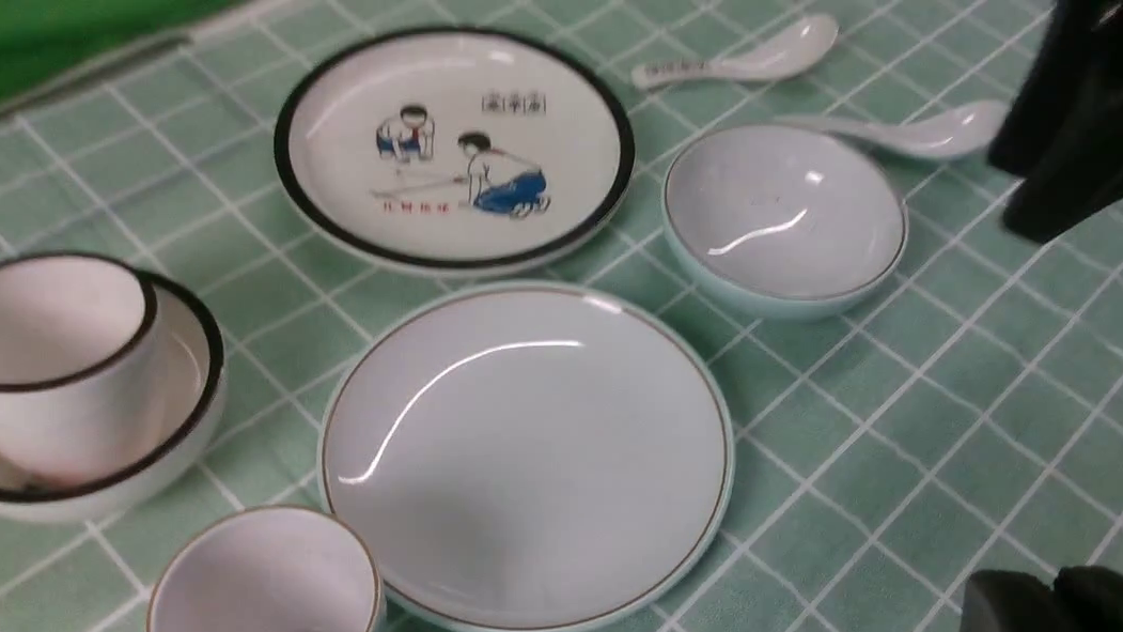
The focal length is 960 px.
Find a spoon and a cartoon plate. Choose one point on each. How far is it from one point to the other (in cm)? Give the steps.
Spoon: at (798, 46), depth ≈ 61.0 cm
Cartoon plate: at (456, 140), depth ≈ 54.5 cm
Offset across the image ≈ 21.5 cm
Depth offset = 61.0 - 54.5 = 6.5 cm
Distance = √(offset across the image² + depth offset²) = √(21.5² + 6.5²) = 22.5 cm
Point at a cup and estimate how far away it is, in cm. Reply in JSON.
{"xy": [266, 611], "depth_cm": 36.2}
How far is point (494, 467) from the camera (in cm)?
43.4
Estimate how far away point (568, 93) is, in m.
0.56
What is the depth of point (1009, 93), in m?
0.65
